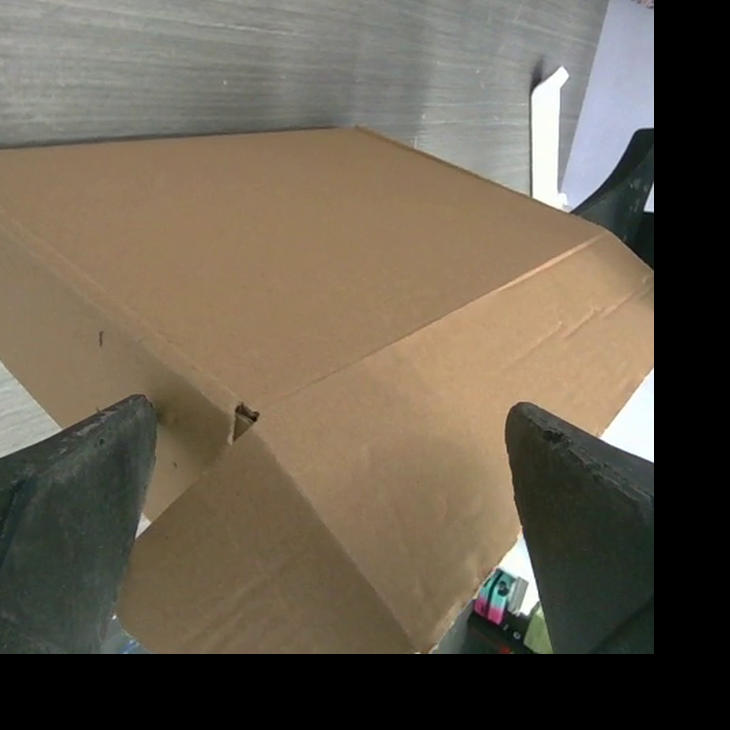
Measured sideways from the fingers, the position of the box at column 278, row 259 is 17 mm to the left.
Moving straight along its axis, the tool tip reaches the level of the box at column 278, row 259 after 59 mm.
